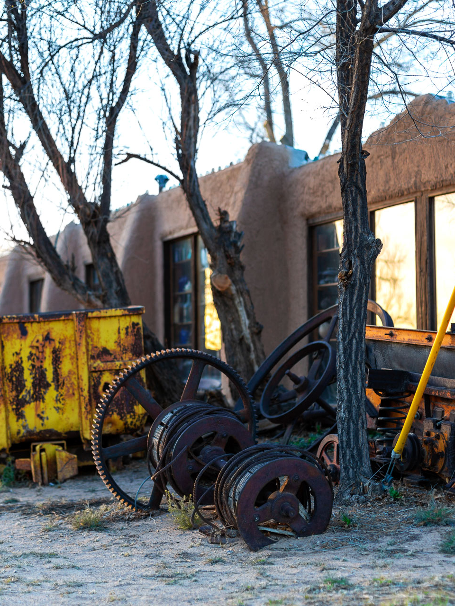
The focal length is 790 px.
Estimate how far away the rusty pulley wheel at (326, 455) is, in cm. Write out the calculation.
Endpoints: (330, 434), (332, 482)
True size ~ 34.3 cm
Size in the image = sqrt((332 - 330)**2 + (482 - 434)**2) = 48 px
Depth = focal length * true size / size in the image = 790 * 34.3 / 48 = 564.5 cm
